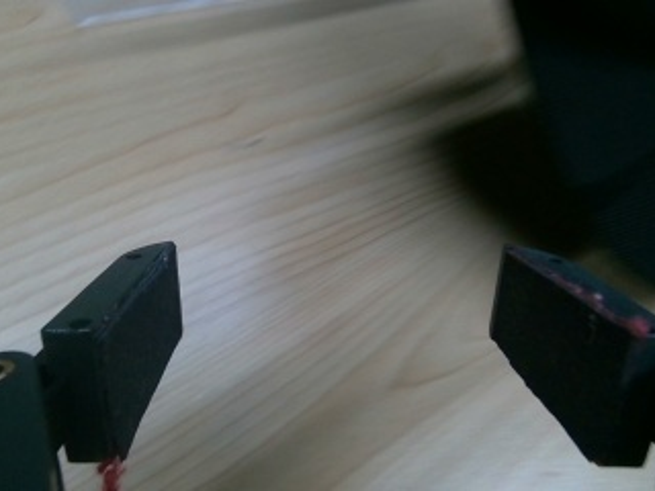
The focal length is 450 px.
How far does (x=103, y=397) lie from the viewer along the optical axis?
6.6 cm

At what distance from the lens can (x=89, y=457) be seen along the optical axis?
0.224ft

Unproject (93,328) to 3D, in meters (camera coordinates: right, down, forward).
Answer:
(-0.035, 0.012, 0.064)

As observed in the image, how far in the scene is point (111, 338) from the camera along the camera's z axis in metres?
0.067

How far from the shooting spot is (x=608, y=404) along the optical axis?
74 mm

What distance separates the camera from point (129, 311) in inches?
2.91

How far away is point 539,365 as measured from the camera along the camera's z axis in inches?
3.73

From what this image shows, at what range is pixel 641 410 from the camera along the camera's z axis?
0.073m

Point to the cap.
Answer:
(617, 154)

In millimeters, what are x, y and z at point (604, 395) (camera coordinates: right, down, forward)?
(44, 24, 74)

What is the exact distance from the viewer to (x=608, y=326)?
72mm
